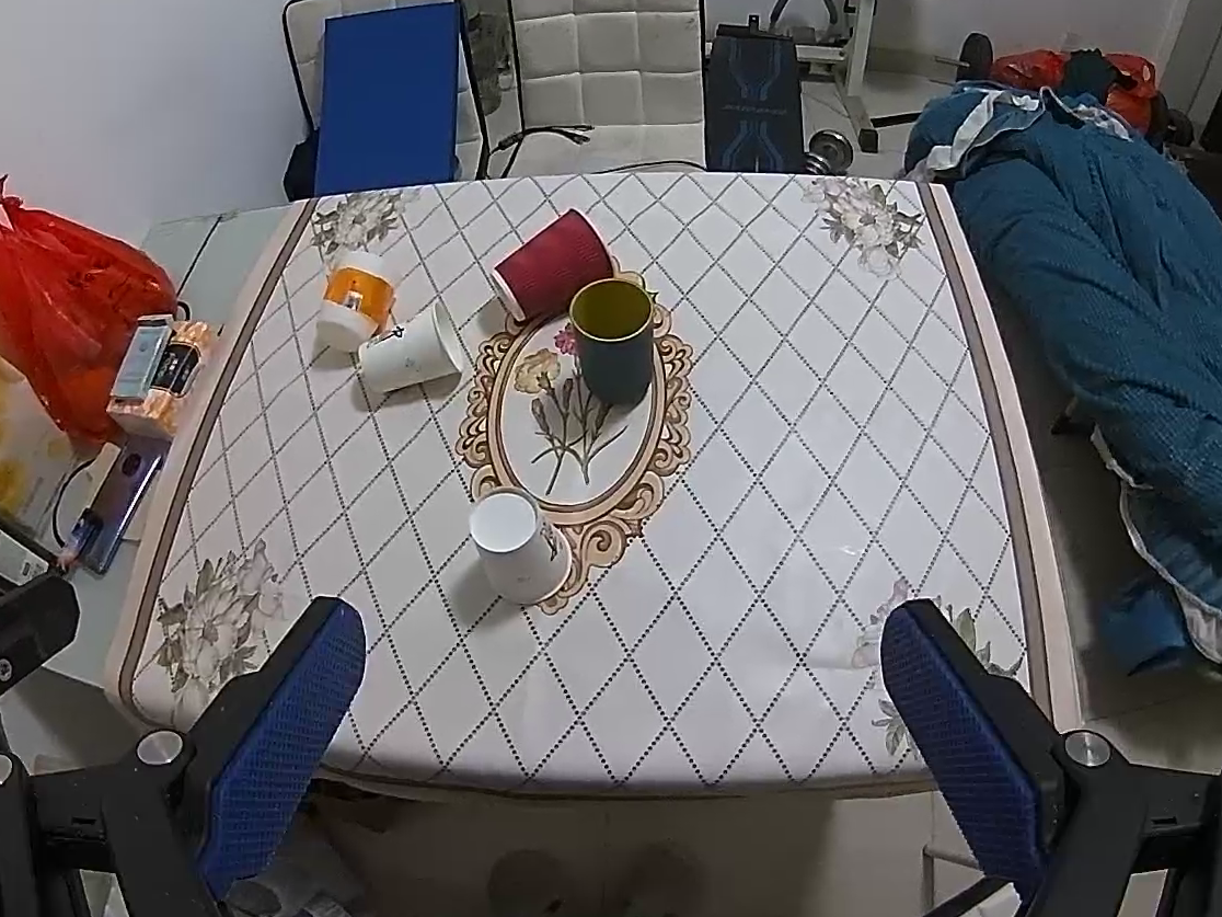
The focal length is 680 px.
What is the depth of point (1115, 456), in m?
1.041
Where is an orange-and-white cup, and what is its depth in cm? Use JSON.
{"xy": [360, 283], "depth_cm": 65.4}
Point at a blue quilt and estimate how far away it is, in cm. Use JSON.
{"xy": [1145, 287], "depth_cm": 114.9}
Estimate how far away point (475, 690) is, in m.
0.493
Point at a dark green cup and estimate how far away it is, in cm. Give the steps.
Position in the image: (610, 312)
Endpoints: (611, 278), (611, 405)
Size in pixels = 405 − 278 = 127 px
Real size ≈ 11.6 cm
Depth = focal length × real size / size in pixels = 680 × 11.6 / 127 = 62.1 cm
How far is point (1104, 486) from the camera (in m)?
1.302
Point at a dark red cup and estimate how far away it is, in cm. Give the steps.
Position in the image: (537, 283)
Endpoints: (504, 306), (598, 236)
Size in pixels = √((598 − 504)² + (306 − 236)²) = 117 px
Real size ≈ 11.5 cm
Depth = focal length × real size / size in pixels = 680 × 11.5 / 117 = 66.8 cm
